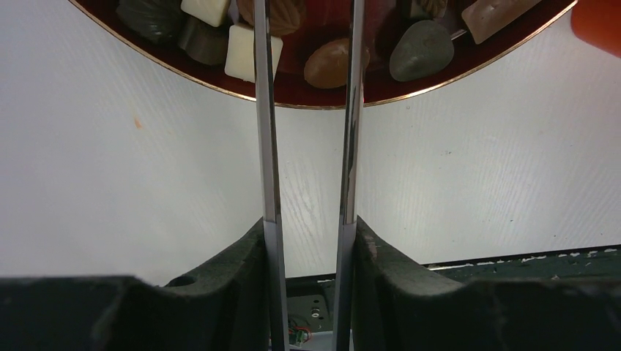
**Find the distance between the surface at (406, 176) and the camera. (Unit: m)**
Approximately 0.25 m.

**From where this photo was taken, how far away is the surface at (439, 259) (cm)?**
Its depth is about 32 cm.

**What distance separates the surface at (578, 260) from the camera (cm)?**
Its depth is about 33 cm.

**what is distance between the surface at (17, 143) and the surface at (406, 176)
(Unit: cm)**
My estimate is 28 cm.

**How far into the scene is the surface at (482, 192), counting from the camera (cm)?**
26 cm from the camera.

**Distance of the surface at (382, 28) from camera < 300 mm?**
Yes.

